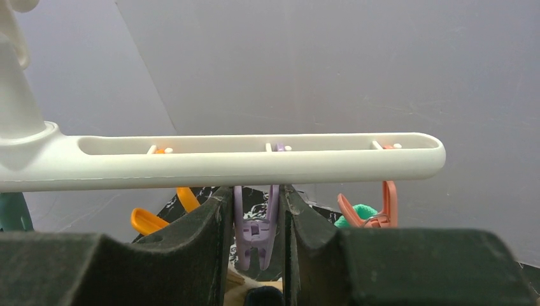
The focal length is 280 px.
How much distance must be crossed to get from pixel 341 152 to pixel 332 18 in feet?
1.131

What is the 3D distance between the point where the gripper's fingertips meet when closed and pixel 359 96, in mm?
369

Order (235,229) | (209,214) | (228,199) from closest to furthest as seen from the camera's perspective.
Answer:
(209,214) < (228,199) < (235,229)

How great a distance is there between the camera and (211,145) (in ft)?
0.455

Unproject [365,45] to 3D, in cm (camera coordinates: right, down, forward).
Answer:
(14.1, -16.4, 40.9)

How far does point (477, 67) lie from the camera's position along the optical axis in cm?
35.9

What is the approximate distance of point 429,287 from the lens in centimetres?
3.0

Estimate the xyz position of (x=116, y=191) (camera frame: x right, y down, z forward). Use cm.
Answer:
(-36.9, 8.6, 65.8)

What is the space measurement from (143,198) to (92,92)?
296 mm

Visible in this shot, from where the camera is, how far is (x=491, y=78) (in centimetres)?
35.8

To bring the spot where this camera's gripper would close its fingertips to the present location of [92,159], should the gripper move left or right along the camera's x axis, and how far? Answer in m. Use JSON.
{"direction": "left", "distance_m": 0.069}

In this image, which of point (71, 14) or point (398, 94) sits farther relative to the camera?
point (71, 14)

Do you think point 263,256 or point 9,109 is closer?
point 9,109

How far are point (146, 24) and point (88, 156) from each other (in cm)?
56.2

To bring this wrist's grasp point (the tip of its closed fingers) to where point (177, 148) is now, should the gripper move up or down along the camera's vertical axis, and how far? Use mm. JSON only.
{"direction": "up", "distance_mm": 21}

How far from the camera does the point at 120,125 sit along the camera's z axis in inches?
24.76

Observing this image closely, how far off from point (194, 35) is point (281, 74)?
19.4 centimetres

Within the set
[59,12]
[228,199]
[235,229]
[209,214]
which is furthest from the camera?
[59,12]

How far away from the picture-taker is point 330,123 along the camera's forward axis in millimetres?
523

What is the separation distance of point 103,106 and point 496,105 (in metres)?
0.703

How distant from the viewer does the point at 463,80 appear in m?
0.374

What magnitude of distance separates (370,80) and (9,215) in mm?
443

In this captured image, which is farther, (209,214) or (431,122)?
(431,122)

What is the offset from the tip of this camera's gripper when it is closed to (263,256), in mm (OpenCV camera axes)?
(4, 38, 3)

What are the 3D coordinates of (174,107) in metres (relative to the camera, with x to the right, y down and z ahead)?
(-0.248, -0.125, 0.710)

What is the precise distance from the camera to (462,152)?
435 mm

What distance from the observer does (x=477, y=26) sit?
1.093 feet
